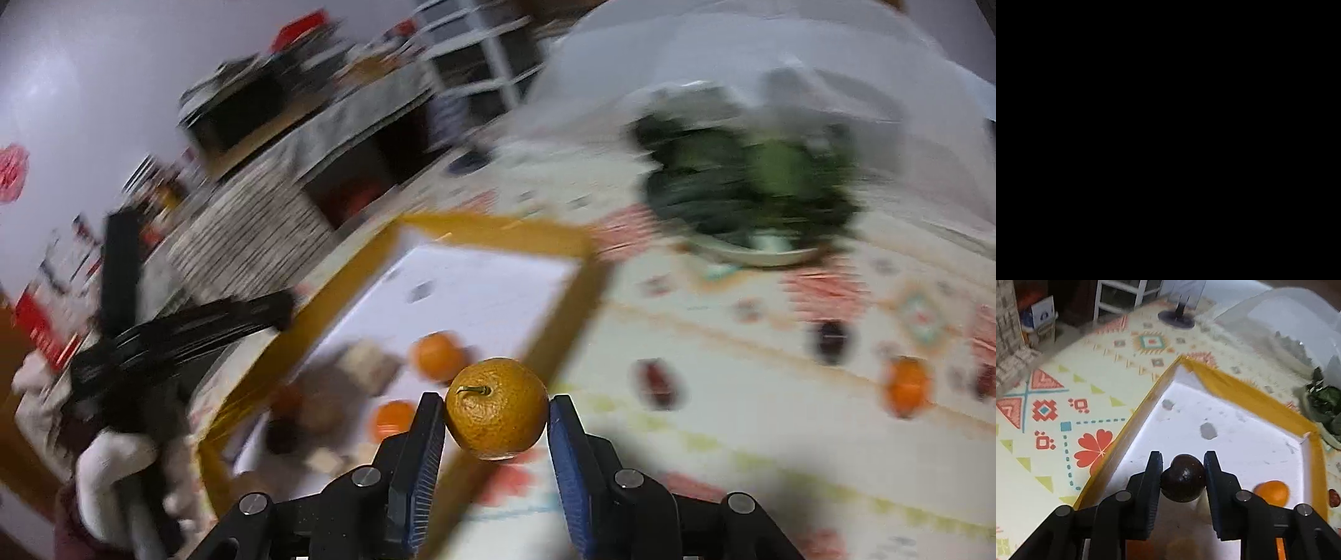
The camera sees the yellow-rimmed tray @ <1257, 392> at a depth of 243 millimeters.
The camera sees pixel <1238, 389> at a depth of 249 millimeters.
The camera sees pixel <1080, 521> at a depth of 71 millimeters.
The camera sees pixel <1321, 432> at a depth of 285 millimeters.
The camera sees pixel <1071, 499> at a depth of 153 millimeters.
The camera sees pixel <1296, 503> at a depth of 198 millimeters.
